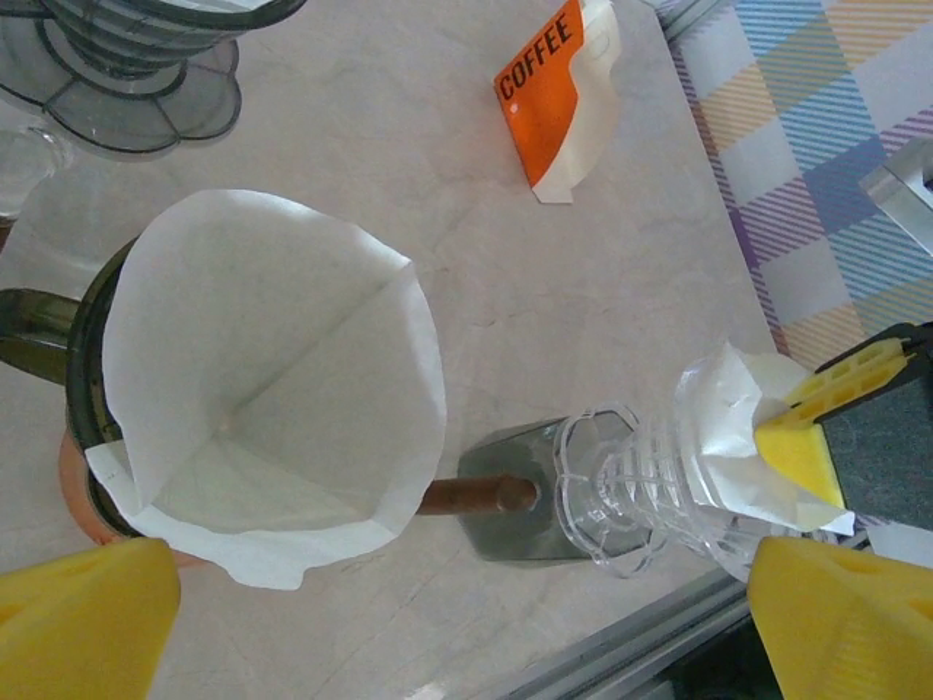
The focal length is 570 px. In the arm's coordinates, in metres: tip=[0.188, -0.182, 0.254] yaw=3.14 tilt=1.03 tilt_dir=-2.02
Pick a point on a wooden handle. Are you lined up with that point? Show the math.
Wooden handle: at (487, 495)
Spot straight below the gripper: (316, 583)
Offset right in the picture ~ 0.122 m
Offset up in the picture ~ 0.046 m
Picture right, in the arm's axes = (cos(yaw), sin(yaw)) = (cos(3.14), sin(3.14)) = (-1.000, 0.002)
Picture up, in the arm's axes = (-sin(yaw), cos(yaw)) = (-0.002, -1.000)
Move = offset right * picture right + offset up * picture up = 0.122 * (-1.000, 0.002) + 0.046 * (-0.002, -1.000) = (-0.122, -0.046) m
Goal = tip + move = (0.188, -0.182) + (-0.122, -0.046) = (0.066, -0.228) m
Length of the move = sqrt((-0.122)**2 + (-0.046)**2) = 0.130 m
Lined up (within 0.02 m)? 0.130 >= 0.02, so no
